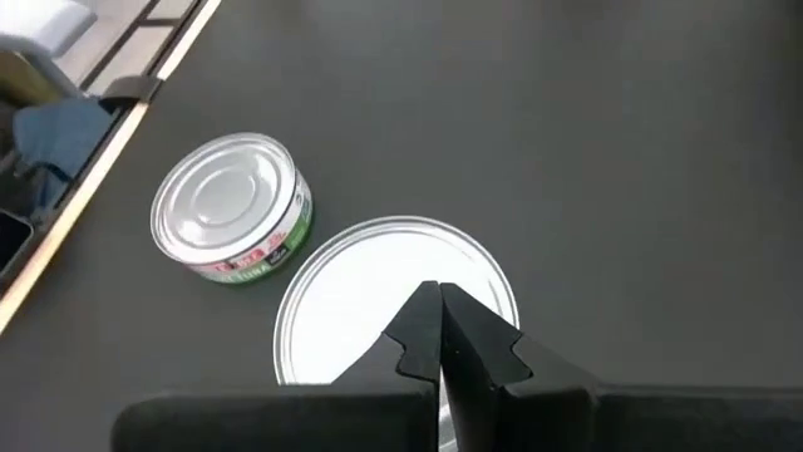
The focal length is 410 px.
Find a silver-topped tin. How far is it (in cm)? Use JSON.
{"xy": [232, 201], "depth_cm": 22.3}
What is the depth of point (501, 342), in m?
0.071
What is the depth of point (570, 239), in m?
0.211
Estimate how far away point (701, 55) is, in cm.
25.5
